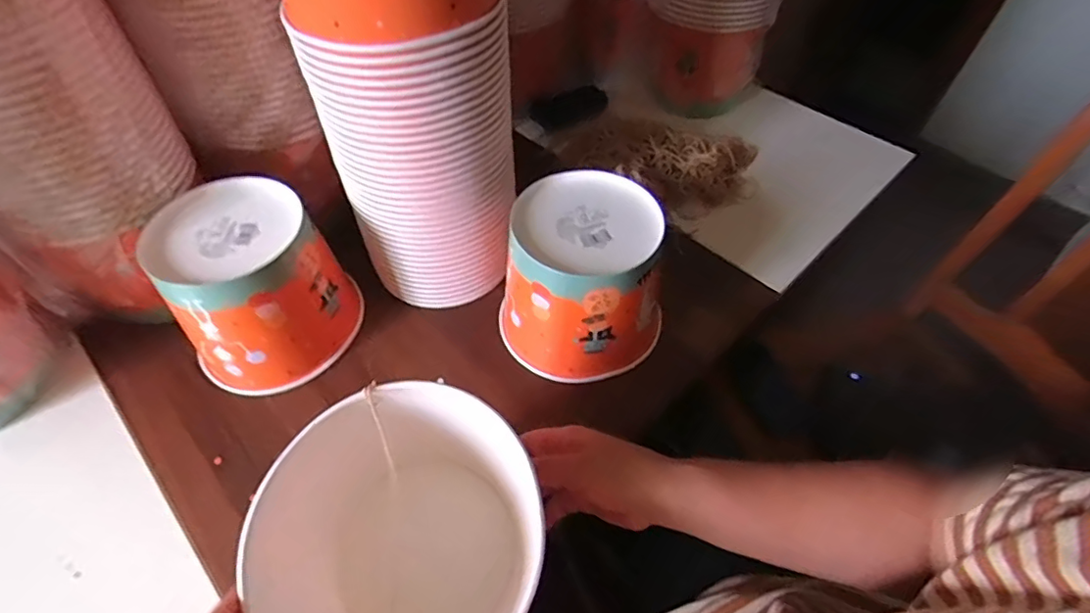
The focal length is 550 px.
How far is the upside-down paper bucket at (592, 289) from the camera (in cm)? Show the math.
Opposite edges: (580, 169), (580, 384)
Actual span ≈ 19.9 cm
Span in pixels = 384 - 169 = 215 px
Depth = focal length · actual span / span in pixels = 550 · 19.9 / 215 = 50.9 cm
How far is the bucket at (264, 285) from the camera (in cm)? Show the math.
Opposite edges: (197, 187), (311, 380)
Actual span ≈ 20.7 cm
Span in pixels = √((311 - 197)² + (380 - 187)²) = 224 px
Depth = focal length · actual span / span in pixels = 550 · 20.7 / 224 = 50.8 cm
